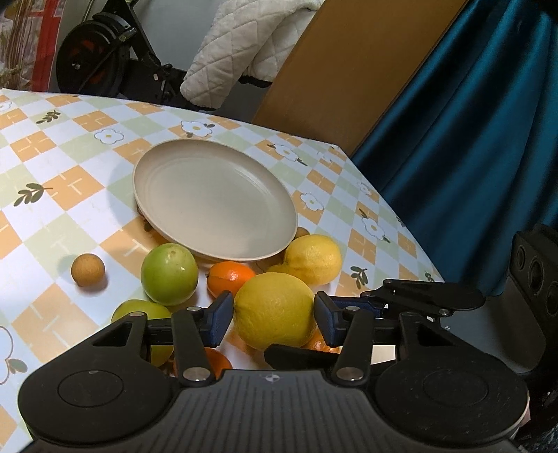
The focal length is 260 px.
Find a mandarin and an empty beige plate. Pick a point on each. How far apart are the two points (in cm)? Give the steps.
Mandarin: at (230, 277), depth: about 20.8 cm
Empty beige plate: at (212, 198), depth: about 29.7 cm
Offset in the image plane: about 8.5 cm
Depth offset = 29.7 - 20.8 = 8.9 cm
Straight-line distance = sqrt(offset in the image plane^2 + depth offset^2) = sqrt(8.5^2 + 8.9^2) = 12.3 cm
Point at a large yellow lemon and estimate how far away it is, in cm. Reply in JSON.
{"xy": [273, 310], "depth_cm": 15.0}
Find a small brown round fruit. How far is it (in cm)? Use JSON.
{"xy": [87, 270], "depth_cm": 15.8}
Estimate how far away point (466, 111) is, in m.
0.475
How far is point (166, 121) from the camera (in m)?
0.377
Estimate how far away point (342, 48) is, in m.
0.530
